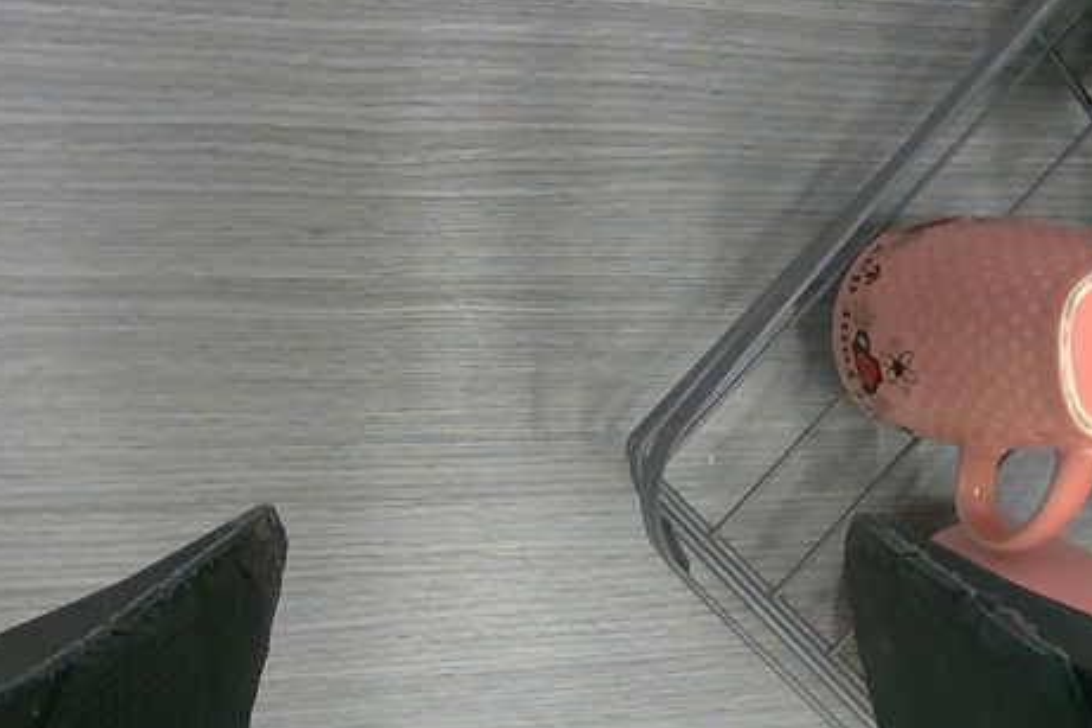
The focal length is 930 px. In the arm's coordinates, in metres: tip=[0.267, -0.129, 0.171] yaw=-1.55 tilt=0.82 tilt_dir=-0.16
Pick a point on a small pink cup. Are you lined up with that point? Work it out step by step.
Small pink cup: at (988, 335)
Spot straight below the gripper: (487, 434)
Offset right in the picture ≈ 0.119 m
Offset up in the picture ≈ 0.032 m
Picture right, in the arm's axes = (cos(yaw), sin(yaw)) = (cos(-1.55), sin(-1.55)) = (0.021, -1.000)
Picture up, in the arm's axes = (-sin(yaw), cos(yaw)) = (1.000, 0.021)
Move = offset right · picture right + offset up · picture up = 0.119 · (0.021, -1.000) + 0.032 · (1.000, 0.021) = (0.034, -0.118) m
Target = tip + move = (0.267, -0.129) + (0.034, -0.118) = (0.301, -0.247) m
Length of the move = √(0.034² + (-0.118)²) = 0.123 m
Lined up (within 0.02 m)? 0.123 ≥ 0.02, so no
